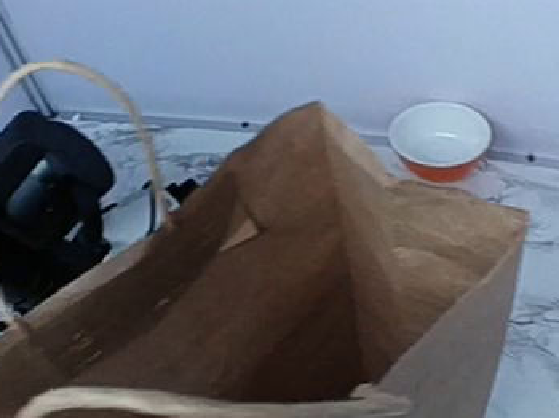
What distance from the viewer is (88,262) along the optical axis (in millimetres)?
360

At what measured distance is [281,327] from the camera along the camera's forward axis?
0.320 m

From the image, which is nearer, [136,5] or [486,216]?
[486,216]

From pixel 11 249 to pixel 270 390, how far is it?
185 mm

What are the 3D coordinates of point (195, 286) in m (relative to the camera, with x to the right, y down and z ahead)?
(-0.041, 0.038, 0.268)

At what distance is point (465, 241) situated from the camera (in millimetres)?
215

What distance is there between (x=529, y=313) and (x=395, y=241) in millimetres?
321

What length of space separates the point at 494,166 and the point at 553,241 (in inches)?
5.20

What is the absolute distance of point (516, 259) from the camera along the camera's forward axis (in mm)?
189

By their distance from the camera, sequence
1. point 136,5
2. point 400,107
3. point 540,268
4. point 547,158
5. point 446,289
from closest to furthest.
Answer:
point 446,289 < point 540,268 < point 547,158 < point 400,107 < point 136,5

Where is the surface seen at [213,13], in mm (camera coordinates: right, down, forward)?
(-85, -262, 704)

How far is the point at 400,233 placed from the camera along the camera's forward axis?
238 millimetres

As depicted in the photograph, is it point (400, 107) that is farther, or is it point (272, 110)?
point (272, 110)

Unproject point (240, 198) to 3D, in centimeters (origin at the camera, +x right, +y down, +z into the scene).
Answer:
(-1.8, -0.5, 25.6)

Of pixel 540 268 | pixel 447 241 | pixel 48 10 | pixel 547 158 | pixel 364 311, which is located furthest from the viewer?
pixel 48 10

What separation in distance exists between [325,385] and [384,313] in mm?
93

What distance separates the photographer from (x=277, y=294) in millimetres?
307

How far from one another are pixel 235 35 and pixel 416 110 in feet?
0.849

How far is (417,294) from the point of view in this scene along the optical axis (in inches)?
10.30

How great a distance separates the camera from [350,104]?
0.722m

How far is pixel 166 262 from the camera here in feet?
0.783

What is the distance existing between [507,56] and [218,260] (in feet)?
1.531

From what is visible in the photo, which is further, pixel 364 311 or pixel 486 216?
pixel 364 311
